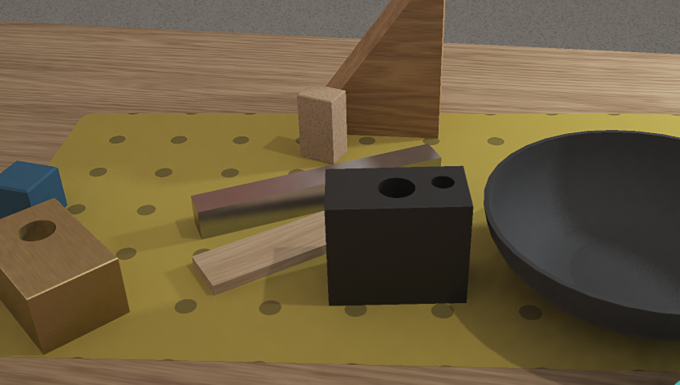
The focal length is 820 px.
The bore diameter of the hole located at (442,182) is 13 mm.
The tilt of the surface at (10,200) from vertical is 0°.
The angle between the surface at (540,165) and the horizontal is 64°.
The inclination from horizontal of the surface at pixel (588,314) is 62°.
